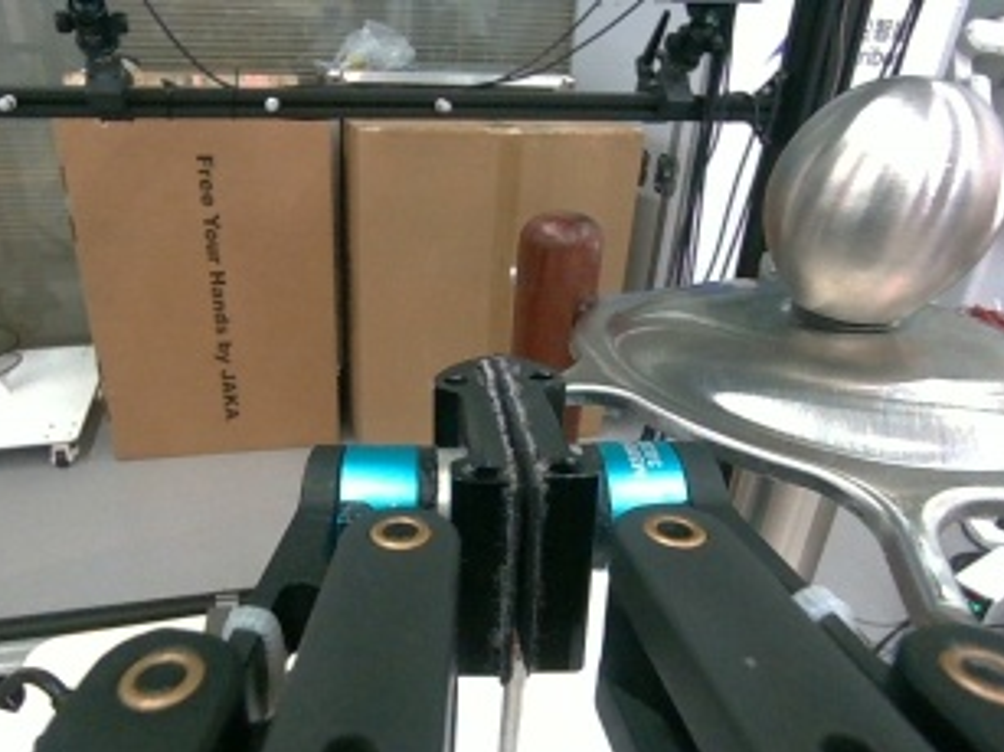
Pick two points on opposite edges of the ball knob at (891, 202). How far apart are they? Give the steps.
Physical size ≈ 3.2 cm
Edge pixels: (827, 106), (947, 286)
Size in the image = sqrt((947 - 827)^2 + (286 - 106)^2) = 216 px
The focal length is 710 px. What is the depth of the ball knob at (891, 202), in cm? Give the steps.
Distance = focal length * physical size / size in the image = 710 * 3.2 / 216 = 10.5 cm
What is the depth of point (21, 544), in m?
1.638
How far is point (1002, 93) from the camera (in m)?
2.279
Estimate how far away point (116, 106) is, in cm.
95.5
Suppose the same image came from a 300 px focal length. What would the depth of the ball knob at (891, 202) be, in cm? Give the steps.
Distance = focal length * physical size / size in the image = 300 * 3.2 / 216 = 4.4 cm
